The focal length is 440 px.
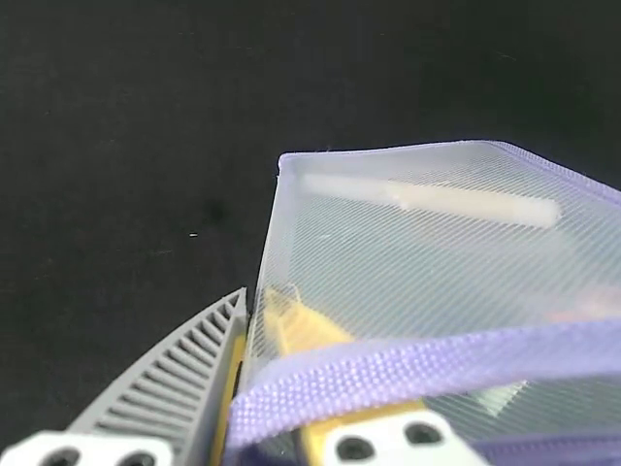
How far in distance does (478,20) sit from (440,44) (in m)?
0.032

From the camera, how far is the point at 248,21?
1.056ft

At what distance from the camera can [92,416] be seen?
8.1cm

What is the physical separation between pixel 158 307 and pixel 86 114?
14.5cm

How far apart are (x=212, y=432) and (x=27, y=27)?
34.7cm

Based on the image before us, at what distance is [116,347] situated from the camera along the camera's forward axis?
0.289 meters

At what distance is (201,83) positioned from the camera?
317mm

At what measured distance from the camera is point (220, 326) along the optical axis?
0.118 m

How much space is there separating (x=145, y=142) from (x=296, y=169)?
11.2cm

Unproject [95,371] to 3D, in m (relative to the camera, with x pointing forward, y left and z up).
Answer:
(0.288, 0.140, -0.091)

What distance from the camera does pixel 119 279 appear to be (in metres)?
0.294

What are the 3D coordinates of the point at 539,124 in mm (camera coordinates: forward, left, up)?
(304, -158, 74)

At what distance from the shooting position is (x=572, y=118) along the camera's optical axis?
0.994ft

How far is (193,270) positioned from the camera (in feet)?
0.964

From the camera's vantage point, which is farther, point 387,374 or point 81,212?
point 81,212

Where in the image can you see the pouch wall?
[417,282]
